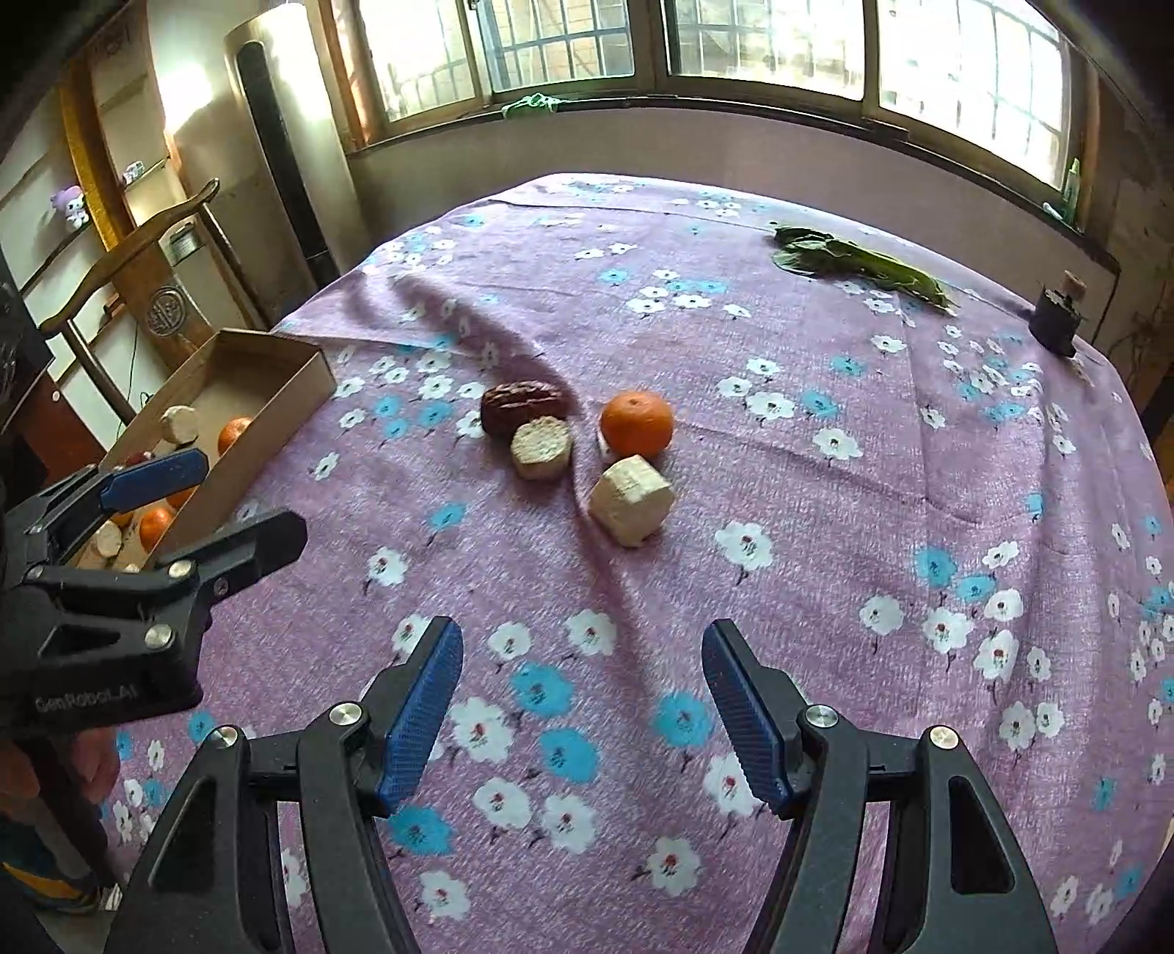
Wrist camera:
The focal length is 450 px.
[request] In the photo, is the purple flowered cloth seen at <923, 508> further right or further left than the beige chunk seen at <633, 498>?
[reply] right
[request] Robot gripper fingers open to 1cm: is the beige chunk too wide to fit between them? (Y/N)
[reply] Y
